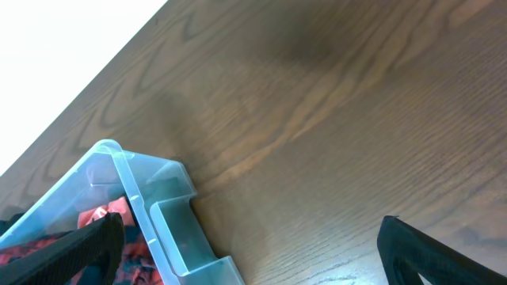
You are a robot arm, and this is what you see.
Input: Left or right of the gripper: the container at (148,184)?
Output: Left.
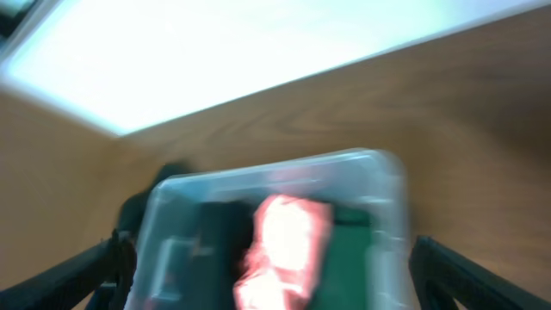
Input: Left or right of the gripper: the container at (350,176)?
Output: Right.
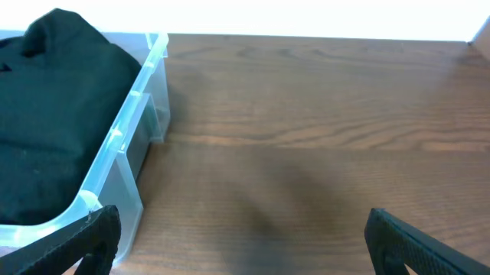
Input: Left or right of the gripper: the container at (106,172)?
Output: Left.
